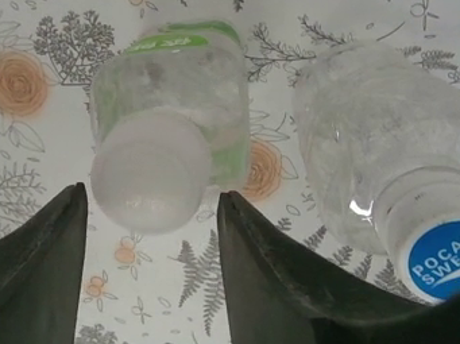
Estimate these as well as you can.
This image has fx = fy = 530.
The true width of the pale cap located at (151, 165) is 3.3 centimeters.
